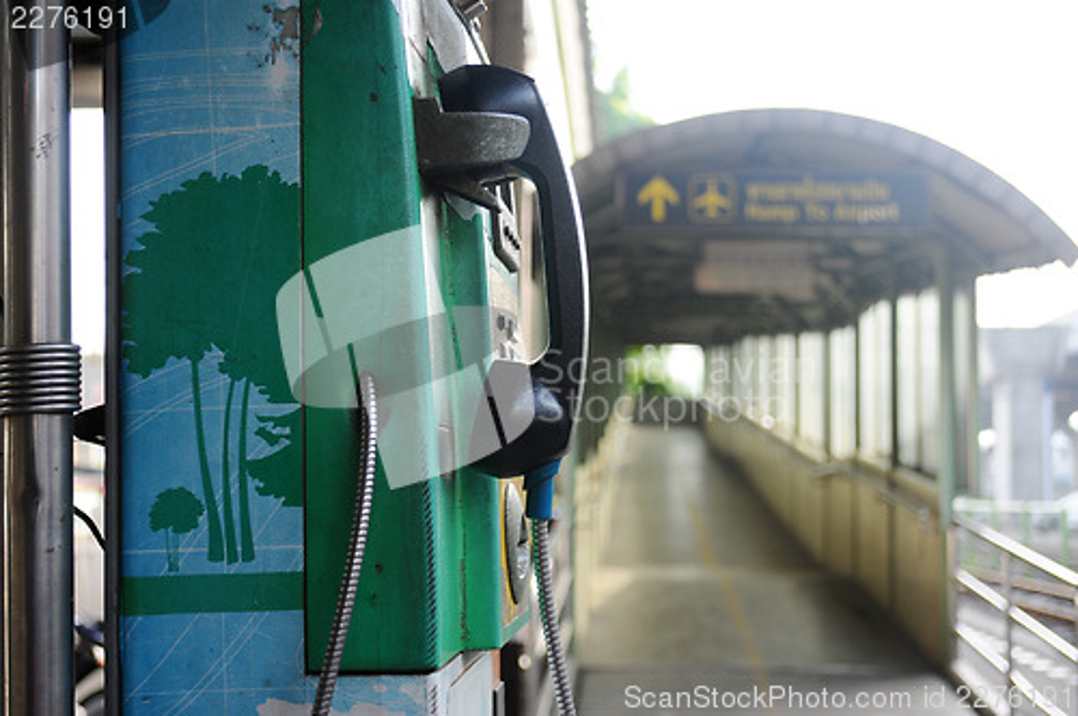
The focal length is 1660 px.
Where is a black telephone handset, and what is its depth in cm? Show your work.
Position in the image: (563, 363)
Edges: (516, 74), (546, 466)
Apparent span = √((546 − 516)² + (466 − 74)²) = 393 px
Actual span ≈ 21.0 cm
Depth = focal length × actual span / apparent span = 1660 × 21.0 / 393 = 88.7 cm
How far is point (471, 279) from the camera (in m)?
0.888
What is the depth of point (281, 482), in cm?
82.3
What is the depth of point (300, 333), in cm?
82.8
